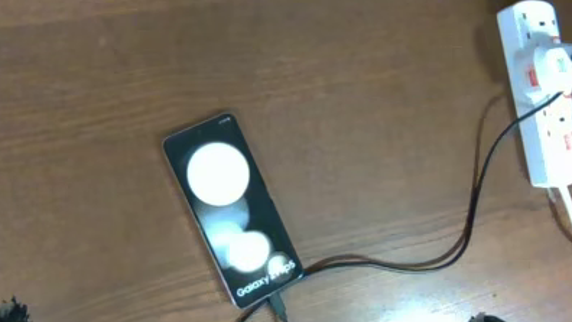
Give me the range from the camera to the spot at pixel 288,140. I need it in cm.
45.0 centimetres
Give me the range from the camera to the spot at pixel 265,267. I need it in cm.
42.0 centimetres
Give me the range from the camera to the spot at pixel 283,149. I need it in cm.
44.8 centimetres
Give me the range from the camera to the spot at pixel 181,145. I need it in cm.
40.6 centimetres
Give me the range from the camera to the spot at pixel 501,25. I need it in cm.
54.8 centimetres
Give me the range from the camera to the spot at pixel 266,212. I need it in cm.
42.6 centimetres
